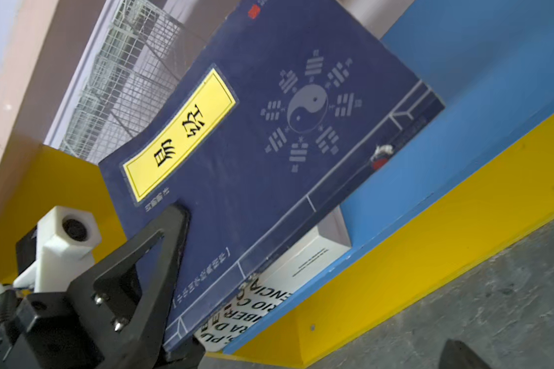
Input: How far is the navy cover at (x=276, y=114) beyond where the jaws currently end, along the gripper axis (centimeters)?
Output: In the gripper's forward direction, the gap from the tips to the navy cover at (x=276, y=114) measures 10.9 cm.
